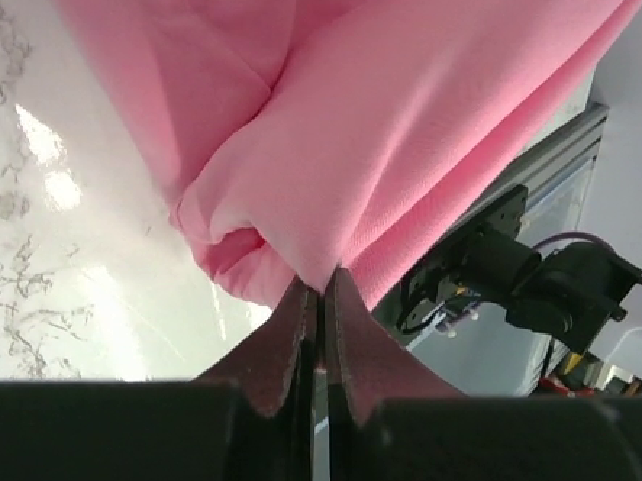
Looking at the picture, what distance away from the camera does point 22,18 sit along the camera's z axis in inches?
7.86

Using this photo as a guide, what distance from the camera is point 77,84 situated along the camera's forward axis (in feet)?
0.738

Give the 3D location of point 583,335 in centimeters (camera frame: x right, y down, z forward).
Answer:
(21.5, 7.8, 46.7)

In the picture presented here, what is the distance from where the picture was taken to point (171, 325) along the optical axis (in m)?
0.327

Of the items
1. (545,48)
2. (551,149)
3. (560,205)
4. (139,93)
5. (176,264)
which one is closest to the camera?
(545,48)

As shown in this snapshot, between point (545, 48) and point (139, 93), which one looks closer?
point (545, 48)

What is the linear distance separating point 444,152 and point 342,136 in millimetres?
30

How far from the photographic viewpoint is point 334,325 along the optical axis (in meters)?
0.099

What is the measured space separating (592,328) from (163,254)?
0.348m

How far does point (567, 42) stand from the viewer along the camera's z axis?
193 millimetres

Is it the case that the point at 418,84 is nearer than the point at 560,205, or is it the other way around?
the point at 418,84

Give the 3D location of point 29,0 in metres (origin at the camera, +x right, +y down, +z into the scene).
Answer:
(-0.105, -0.086, 0.198)

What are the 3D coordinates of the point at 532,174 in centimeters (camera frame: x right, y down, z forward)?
(22.8, -7.1, 60.5)

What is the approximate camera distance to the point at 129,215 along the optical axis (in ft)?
0.892

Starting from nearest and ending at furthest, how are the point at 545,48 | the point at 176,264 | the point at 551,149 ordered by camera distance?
the point at 545,48 < the point at 176,264 < the point at 551,149

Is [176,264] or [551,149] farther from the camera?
[551,149]

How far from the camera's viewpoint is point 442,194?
0.179m

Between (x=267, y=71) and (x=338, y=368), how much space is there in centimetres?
20.7

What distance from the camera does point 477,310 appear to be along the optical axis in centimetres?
66.9

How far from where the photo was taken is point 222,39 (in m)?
0.246

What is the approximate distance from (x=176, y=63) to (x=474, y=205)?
373mm

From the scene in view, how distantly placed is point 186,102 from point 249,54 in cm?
3.8
